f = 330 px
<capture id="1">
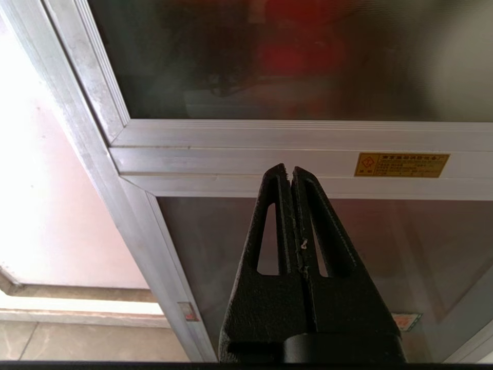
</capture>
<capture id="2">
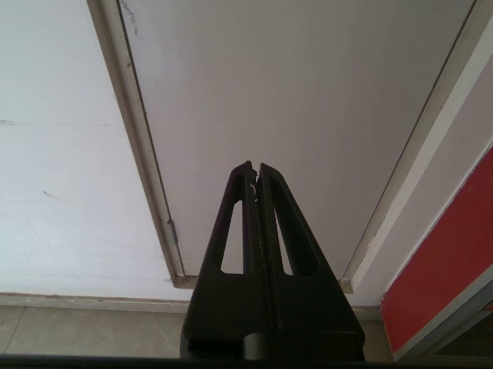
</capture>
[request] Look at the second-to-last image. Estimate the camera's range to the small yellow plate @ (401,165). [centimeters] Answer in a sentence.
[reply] From the lens, the small yellow plate @ (401,165) is about 34.3 cm away.
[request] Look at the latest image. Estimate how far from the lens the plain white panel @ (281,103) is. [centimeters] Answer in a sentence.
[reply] From where the picture was taken, the plain white panel @ (281,103) is about 60.3 cm away.
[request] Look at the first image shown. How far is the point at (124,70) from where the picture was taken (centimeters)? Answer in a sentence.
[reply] The range from the camera to the point at (124,70) is 29.5 cm.
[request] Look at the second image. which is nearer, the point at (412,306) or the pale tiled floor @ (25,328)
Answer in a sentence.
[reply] From the camera's viewpoint, the closer of the point at (412,306) and the pale tiled floor @ (25,328) is the point at (412,306).
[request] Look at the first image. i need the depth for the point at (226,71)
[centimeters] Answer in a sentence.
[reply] The distance from the camera to the point at (226,71) is 29.1 cm.
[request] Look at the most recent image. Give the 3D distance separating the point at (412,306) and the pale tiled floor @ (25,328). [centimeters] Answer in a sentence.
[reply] The real-world distance between the point at (412,306) and the pale tiled floor @ (25,328) is approximately 124.3 cm.
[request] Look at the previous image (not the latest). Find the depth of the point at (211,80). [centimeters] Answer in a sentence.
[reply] The range from the camera to the point at (211,80) is 29.8 cm.
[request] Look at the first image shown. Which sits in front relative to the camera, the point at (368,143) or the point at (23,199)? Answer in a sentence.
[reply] Between the point at (368,143) and the point at (23,199), the lens is nearest to the point at (368,143).
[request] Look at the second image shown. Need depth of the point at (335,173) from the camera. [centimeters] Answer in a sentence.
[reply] From where the picture was taken, the point at (335,173) is about 72.9 cm away.
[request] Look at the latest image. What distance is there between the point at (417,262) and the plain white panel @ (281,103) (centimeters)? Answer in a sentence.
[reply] A straight line from the point at (417,262) to the plain white panel @ (281,103) would be 55.3 cm long.
